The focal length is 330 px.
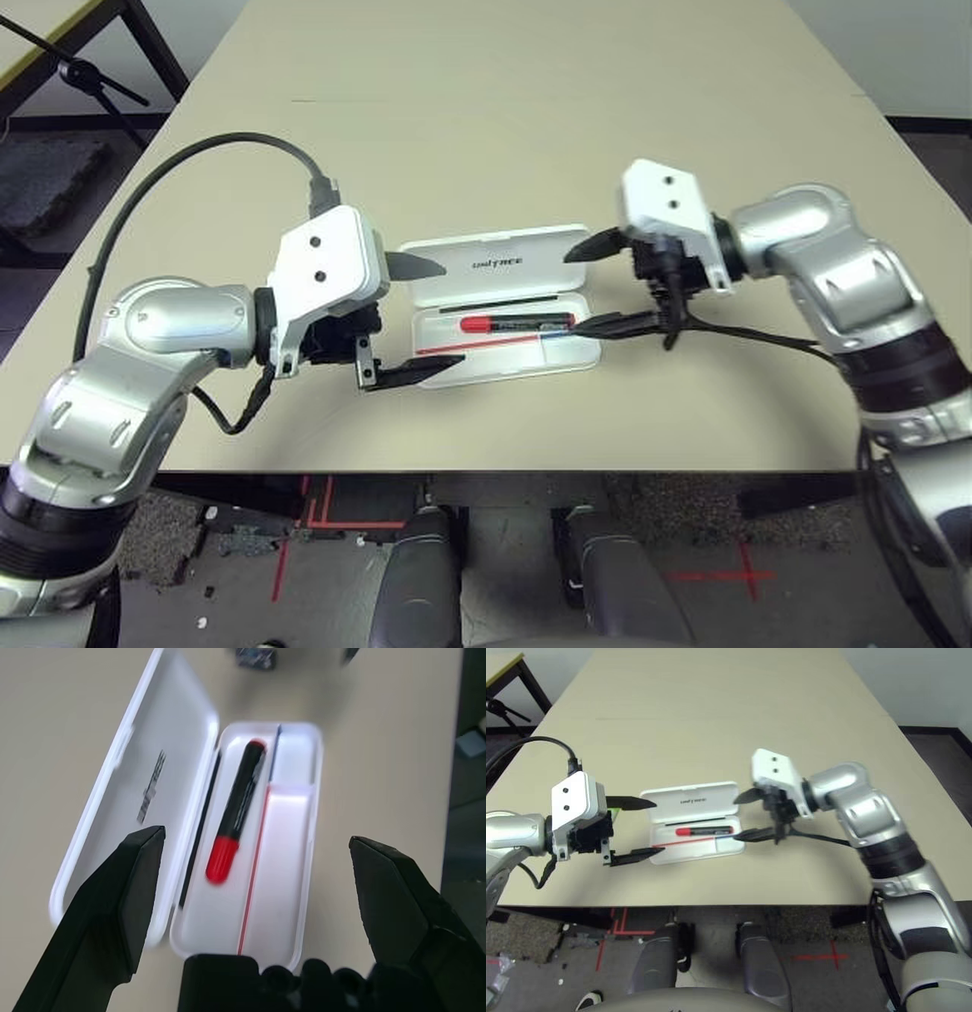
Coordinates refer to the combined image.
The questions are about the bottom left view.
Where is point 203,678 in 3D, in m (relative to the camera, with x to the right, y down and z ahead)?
(-0.042, -0.160, 0.341)

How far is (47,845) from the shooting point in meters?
0.280

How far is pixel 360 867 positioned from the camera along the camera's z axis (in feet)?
0.382

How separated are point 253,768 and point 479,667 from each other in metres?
1.341

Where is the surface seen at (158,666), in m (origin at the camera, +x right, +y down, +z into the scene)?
(-0.056, -0.110, 0.215)

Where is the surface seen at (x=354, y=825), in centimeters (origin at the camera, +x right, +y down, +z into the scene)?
(8.0, -0.4, 23.8)

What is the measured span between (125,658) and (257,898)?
1.081ft

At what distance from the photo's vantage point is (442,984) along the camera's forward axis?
0.075 meters

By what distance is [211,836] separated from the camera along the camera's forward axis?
25.1 cm

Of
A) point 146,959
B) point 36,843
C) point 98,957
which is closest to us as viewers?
point 98,957

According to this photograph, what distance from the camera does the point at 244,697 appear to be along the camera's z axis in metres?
0.317

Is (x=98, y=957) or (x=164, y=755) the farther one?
(x=164, y=755)

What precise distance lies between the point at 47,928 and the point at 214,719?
215 mm

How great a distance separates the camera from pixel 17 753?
34.1 cm

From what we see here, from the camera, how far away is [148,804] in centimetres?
21.5

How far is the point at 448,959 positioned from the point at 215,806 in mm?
204

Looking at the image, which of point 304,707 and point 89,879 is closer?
point 89,879

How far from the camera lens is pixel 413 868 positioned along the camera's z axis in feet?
0.314

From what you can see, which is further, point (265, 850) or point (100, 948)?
point (265, 850)

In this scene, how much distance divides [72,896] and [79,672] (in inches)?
13.29

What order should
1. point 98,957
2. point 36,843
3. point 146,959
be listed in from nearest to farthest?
point 98,957 → point 146,959 → point 36,843

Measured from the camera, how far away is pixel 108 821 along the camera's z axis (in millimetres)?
182
